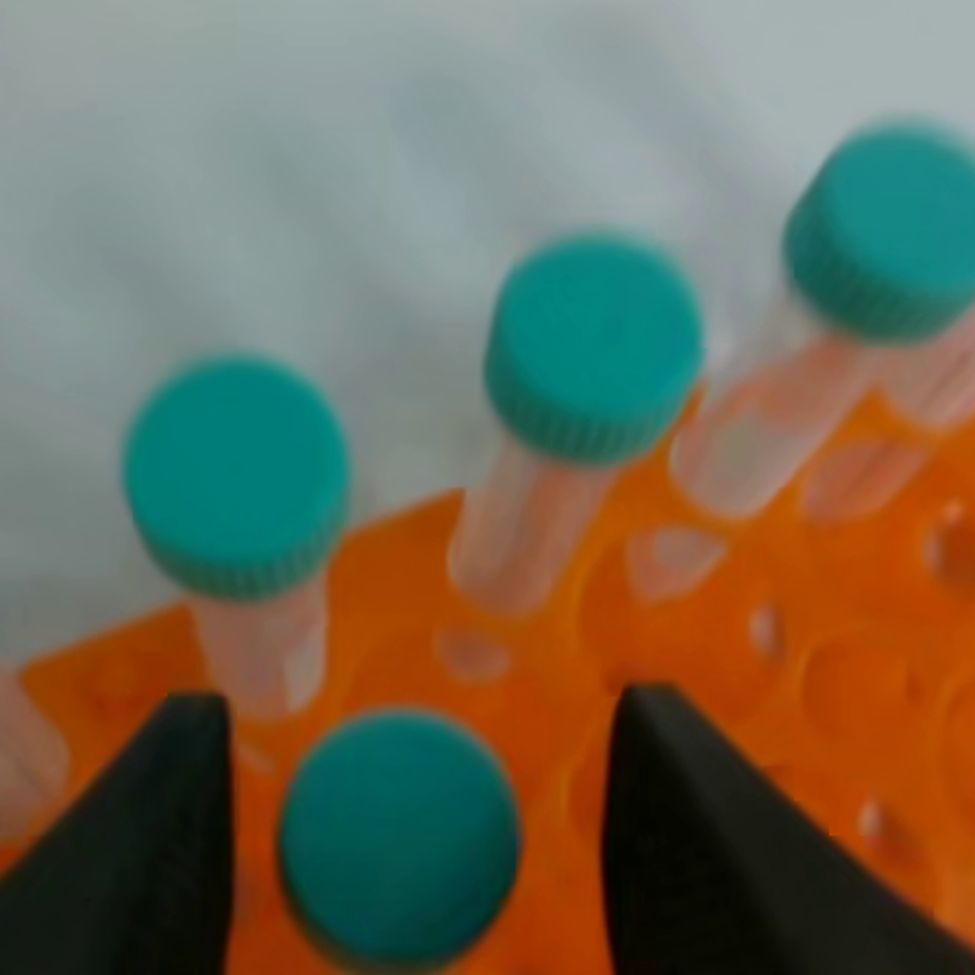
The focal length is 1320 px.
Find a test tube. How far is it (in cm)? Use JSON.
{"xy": [895, 236], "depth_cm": 15.1}
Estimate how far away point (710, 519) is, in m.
0.21
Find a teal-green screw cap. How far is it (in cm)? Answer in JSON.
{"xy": [238, 473], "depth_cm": 13.9}
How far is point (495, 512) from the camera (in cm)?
18.2
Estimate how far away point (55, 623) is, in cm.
25.9
